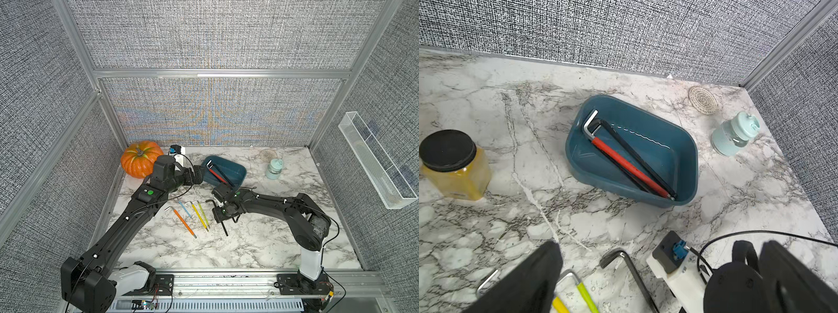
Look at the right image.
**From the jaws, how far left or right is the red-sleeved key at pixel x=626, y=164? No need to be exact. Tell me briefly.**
Looks like 6 cm left.

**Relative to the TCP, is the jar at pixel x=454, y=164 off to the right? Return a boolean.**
False

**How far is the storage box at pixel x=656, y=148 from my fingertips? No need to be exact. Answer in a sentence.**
The fingertips are 37 cm from the storage box at pixel x=656, y=148.

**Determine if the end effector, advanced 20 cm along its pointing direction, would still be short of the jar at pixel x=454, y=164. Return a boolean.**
False

